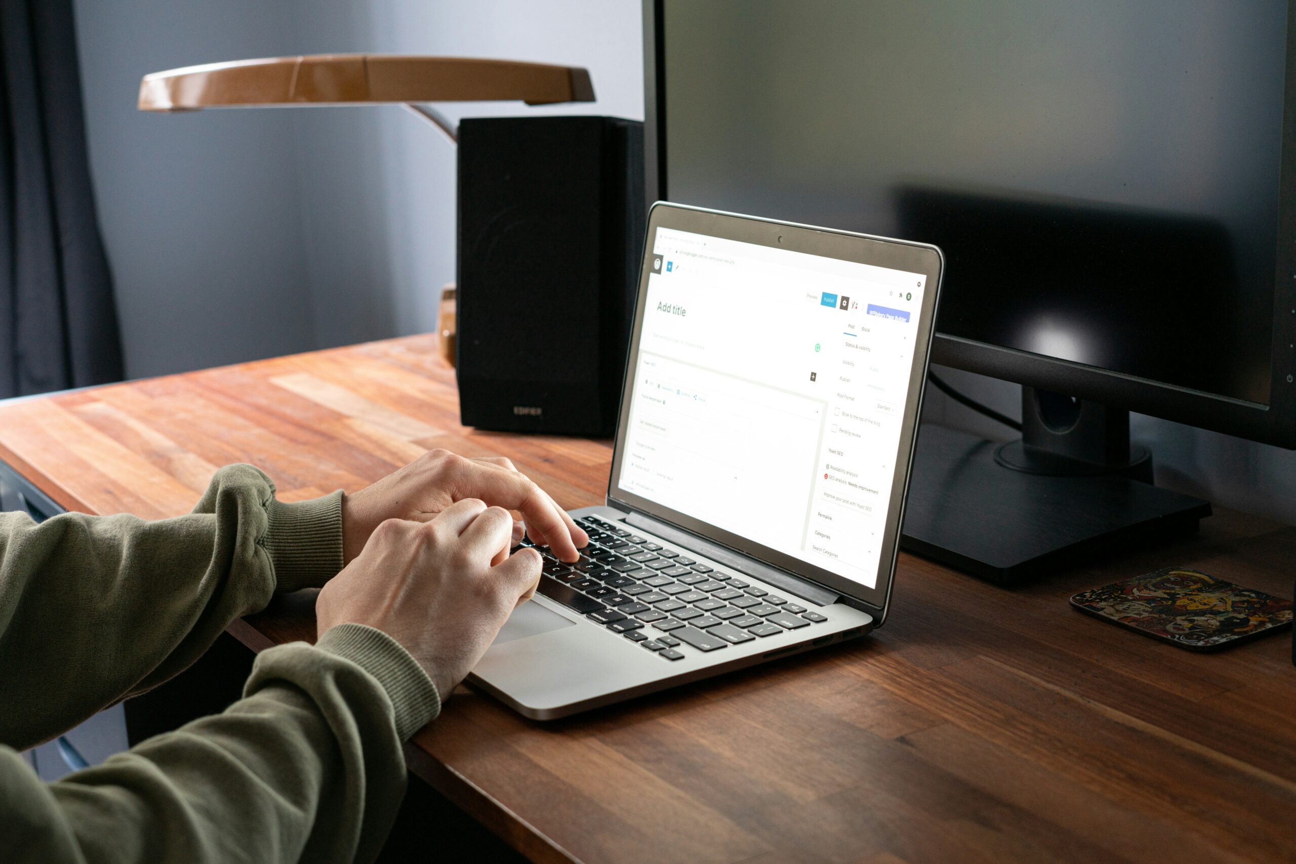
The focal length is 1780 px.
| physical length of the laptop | 36.6 cm. |
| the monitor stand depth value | 131.5 cm. |
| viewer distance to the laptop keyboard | 113.7 cm. |
